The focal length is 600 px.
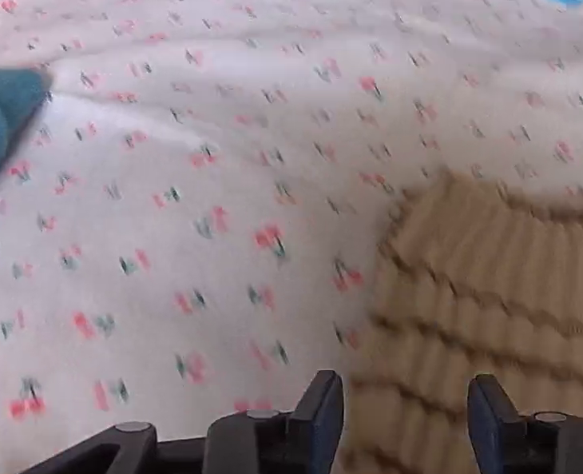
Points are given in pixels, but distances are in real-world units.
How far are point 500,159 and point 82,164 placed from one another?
9.37 inches

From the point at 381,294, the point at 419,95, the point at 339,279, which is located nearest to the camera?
the point at 381,294

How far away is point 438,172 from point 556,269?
0.100 meters

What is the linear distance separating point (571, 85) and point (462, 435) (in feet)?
0.932

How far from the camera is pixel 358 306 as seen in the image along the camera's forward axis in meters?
0.253

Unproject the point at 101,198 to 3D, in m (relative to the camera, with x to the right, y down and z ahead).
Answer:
(-0.095, -0.019, 0.284)

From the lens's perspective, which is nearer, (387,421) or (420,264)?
(387,421)

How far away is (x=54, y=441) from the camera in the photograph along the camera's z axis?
19.9 centimetres

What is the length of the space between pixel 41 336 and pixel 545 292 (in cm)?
21.0

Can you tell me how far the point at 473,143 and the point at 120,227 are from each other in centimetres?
21.0

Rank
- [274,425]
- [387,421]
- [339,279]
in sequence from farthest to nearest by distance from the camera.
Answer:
[339,279], [387,421], [274,425]

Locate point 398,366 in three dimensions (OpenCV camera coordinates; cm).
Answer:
(3.8, 4.6, 20.7)

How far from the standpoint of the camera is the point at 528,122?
355mm

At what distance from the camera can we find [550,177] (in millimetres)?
322

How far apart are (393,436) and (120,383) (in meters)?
0.104

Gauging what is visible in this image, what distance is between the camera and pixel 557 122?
355 mm

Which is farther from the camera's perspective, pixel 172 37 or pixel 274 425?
pixel 172 37

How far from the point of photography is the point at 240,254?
0.265 meters

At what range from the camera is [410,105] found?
0.368 m

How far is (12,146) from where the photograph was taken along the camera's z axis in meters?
0.327

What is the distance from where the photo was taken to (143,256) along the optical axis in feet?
0.853

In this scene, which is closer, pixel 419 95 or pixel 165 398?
pixel 165 398

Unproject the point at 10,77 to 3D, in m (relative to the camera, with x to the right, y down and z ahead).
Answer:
(-0.170, -0.092, 0.318)
